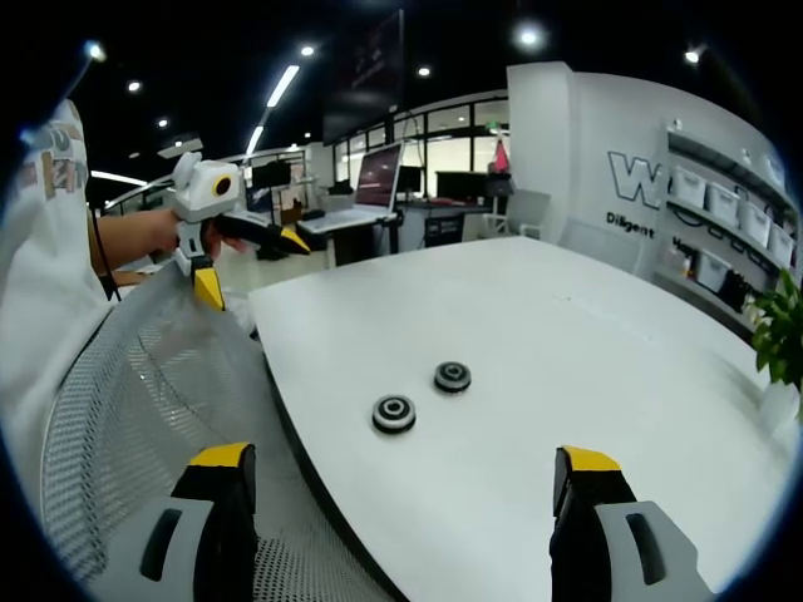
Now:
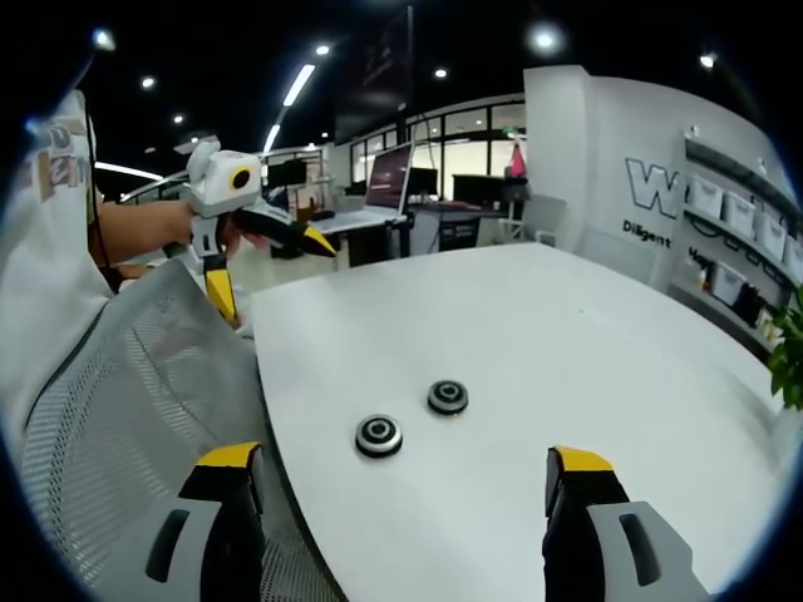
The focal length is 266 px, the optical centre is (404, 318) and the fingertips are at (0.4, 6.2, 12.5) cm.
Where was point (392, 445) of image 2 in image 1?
[407, 421]
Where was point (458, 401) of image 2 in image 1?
[462, 380]
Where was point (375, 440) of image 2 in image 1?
[391, 417]
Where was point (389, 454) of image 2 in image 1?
[405, 430]
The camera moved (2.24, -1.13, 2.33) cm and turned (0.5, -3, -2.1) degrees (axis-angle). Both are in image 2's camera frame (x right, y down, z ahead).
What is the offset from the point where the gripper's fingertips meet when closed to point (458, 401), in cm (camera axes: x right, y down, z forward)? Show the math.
Match in image 1: (462, 380)
Lens distortion: small
With the camera's turn undone = (462, 380) rotated by (-0.5, 3, 2.1) degrees = (475, 386)
Parallax in x = 475 - 458 = 17 px
Pixels from centre = 475 - 404 = 71 px
Depth = (focal length × move right - pixels from centre × move ahead) / parallax = (266 × 2.24 - 71 × 2.33) / 17 = (595.84 - 165.43) / 17 = 430.41 / 17 = 25.3 cm
Right of the camera ≈ 5.4 cm
Down from the camera ≈ 8.4 cm
Offset = (right, down, depth) - fingertips = (5.4, 8.4, 25.3) - (0.4, 6.2, 12.5) = (5.0, 2.2, 12.8) cm
Is that point where the fingertips would close? no
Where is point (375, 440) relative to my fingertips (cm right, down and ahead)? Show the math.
Match in image 1: (391, 417)
Lens distortion: too large to triangulate
Depth ≈ 21.4 cm
Right of the camera ≈ -2.5 cm
Down from the camera ≈ 10.7 cm
Offset = (right, down, depth) - fingertips = (-2.5, 10.7, 21.4) - (0.4, 6.2, 12.5) = (-2.9, 4.5, 8.9) cm
Is that point where the fingertips would close? no
